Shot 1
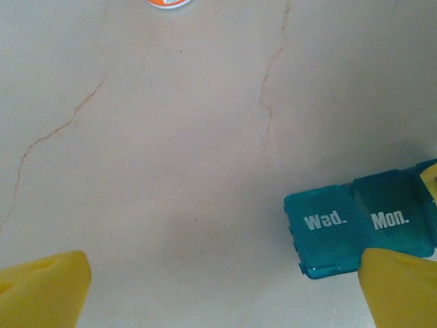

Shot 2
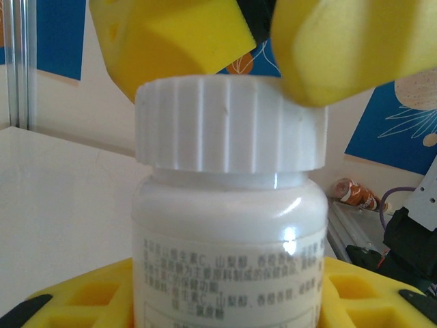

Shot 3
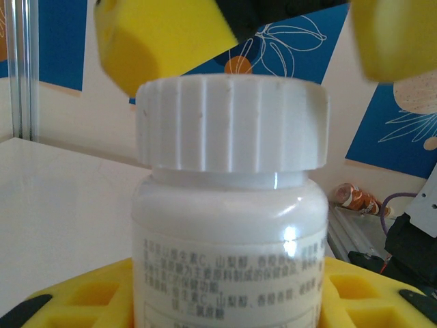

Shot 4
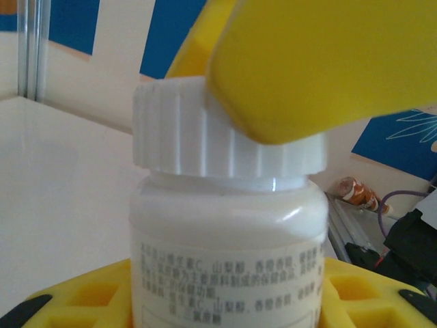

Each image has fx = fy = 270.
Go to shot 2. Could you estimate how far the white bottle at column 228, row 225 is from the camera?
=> It's 5.3 centimeters away.
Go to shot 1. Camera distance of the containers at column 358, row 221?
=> Estimated at 12.1 centimeters.
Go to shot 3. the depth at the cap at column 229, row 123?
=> 5.4 centimeters, roughly.
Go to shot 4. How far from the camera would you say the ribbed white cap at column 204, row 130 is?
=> The camera is 5.0 centimeters from the ribbed white cap at column 204, row 130.
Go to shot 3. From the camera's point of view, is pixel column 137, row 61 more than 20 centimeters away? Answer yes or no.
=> No
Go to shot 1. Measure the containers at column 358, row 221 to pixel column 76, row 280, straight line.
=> Roughly 11.6 centimeters in a straight line.
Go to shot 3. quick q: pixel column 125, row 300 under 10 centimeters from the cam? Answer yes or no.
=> Yes
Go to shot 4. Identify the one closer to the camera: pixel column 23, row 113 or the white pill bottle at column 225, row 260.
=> The white pill bottle at column 225, row 260 is nearer the lens.
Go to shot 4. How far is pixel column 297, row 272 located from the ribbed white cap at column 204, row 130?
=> That's roughly 3.4 centimeters.
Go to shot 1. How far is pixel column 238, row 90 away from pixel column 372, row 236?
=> roughly 10.2 centimeters
